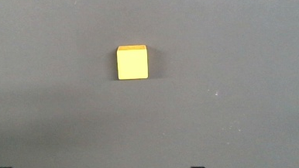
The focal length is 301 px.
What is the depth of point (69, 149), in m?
0.60
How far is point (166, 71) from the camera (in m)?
0.56
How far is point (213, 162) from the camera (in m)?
0.59
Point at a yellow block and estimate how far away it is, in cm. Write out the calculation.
Location: (132, 63)
Endpoints: (116, 62), (148, 62)
Size in the image = 148 - 116 = 32 px
Actual size ≈ 5.3 cm
Depth = focal length * actual size / size in the image = 301 * 5.3 / 32 = 49.9 cm
